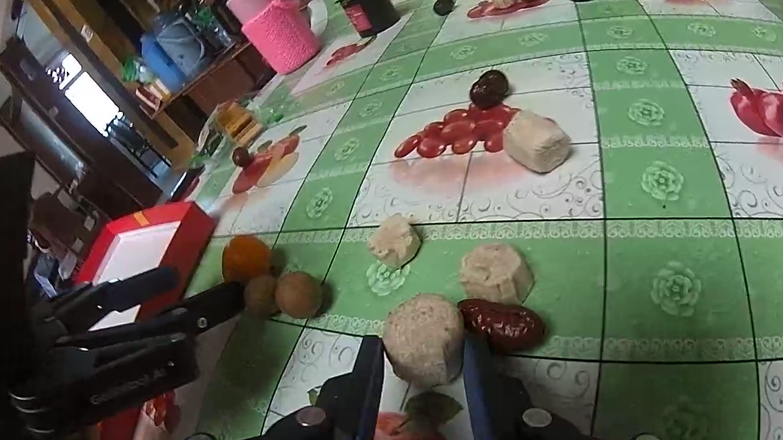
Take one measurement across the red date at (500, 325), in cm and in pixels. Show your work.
True size ~ 1.6 cm
Endpoints: (496, 351), (504, 304)
Size in pixels = sqrt((504 - 496)**2 + (351 - 304)**2) = 48 px
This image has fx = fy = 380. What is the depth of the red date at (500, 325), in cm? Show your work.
Depth = focal length * true size / size in pixels = 380 * 1.6 / 48 = 12.7 cm
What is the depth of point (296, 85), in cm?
40.8
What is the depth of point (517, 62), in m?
0.230
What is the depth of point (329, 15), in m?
0.525
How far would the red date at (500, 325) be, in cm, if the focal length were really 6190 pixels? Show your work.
Depth = focal length * true size / size in pixels = 6190 * 1.6 / 48 = 206.3 cm
